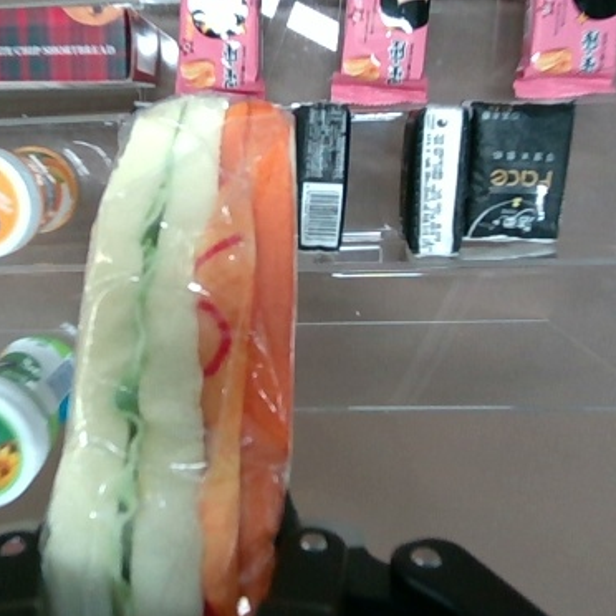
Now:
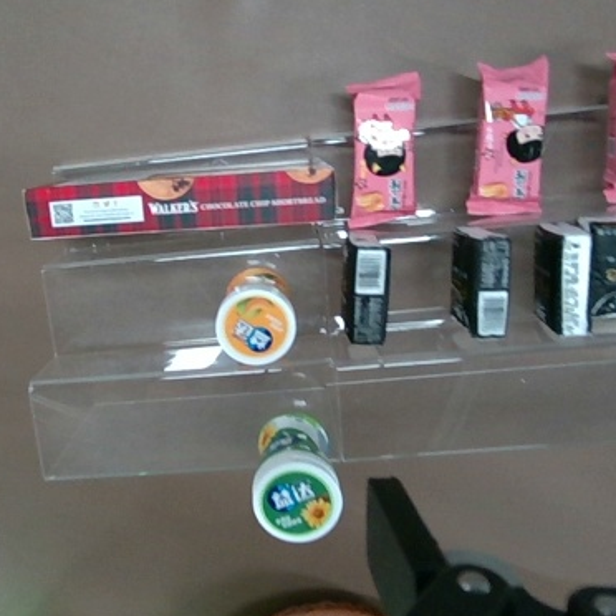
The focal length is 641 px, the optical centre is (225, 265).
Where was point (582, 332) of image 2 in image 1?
[445, 250]
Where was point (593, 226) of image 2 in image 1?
[477, 107]
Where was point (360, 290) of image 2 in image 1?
hidden
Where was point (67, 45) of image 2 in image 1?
out of view
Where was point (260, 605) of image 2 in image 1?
hidden
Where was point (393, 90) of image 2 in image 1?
out of view
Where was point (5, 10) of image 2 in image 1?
out of view
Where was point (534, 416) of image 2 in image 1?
[419, 385]
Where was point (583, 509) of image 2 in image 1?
[475, 507]
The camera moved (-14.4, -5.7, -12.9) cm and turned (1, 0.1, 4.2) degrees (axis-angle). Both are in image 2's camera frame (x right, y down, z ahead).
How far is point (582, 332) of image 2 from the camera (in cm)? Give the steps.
Same point in image 1: (445, 250)
Lens distortion: small
Without the rotation = (445, 250) rotated by (-1, -0.1, -4.2) degrees = (442, 245)
Parallax in x = 442 - 582 = -140 px
Pixels from centre = 442 - 225 = 217 px
Depth = (focal length * move right - pixels from centre * move ahead) / parallax = (641 * (-14.4) - 217 * (-12.9)) / (-140) = (-9230.4 - (-2799.3)) / (-140) = -6431.1 / (-140) = 45.9 cm
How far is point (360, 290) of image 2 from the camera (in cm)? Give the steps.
Same point in image 1: hidden, so can't triangulate
Estimated depth ~ 45.6 cm
